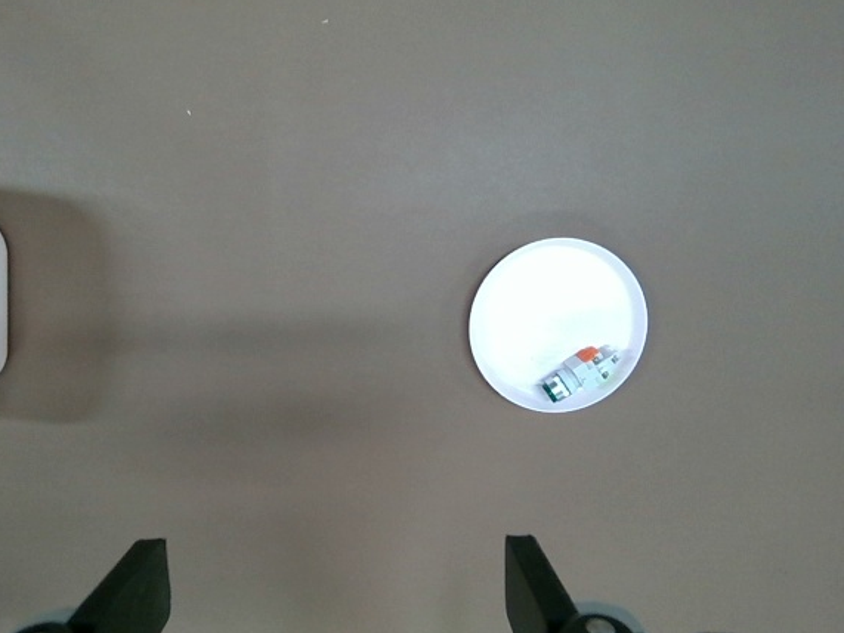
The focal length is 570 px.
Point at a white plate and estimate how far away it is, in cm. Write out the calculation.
Position in the image: (559, 296)
Edges: (470, 325), (646, 325)
Span in pixels = 646 - 470 = 176 px
Real span ≈ 18.4 cm
Distance from the camera = focal length · real span / span in pixels = 570 · 18.4 / 176 = 59.6 cm
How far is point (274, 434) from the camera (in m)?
0.650
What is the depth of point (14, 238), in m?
0.624
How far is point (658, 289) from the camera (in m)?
0.602
